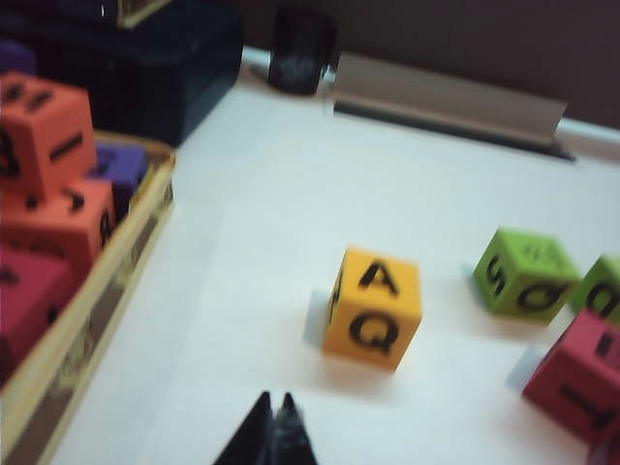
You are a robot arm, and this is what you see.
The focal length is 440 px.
Which of these is nearer to the robot's fingertips: the magenta block at 573,383 or the lime-green cube at 526,275?
=> The magenta block is the nearer one.
What lateral offset do the fingertips have to make up to be aligned with the yellow-orange block at 375,302 in centimeters?
=> Something like 4cm to the right.
How far forward is the yellow-orange block at 375,302, measured from the fingertips along where the gripper points in centimeters?
=> It's 14cm.
